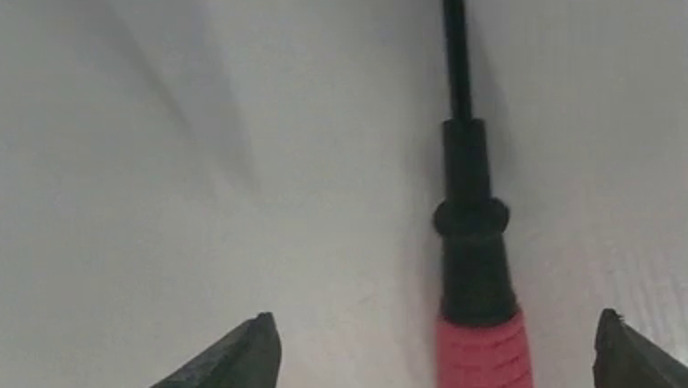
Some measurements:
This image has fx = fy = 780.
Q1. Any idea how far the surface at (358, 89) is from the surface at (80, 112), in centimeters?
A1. 5.5

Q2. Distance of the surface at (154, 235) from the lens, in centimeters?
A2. 17.4

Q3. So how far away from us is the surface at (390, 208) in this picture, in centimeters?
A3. 16.9

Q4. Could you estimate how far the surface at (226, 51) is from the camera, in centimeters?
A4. 15.6

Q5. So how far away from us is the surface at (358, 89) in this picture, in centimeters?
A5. 15.8

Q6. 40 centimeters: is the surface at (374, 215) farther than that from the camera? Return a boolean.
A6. False

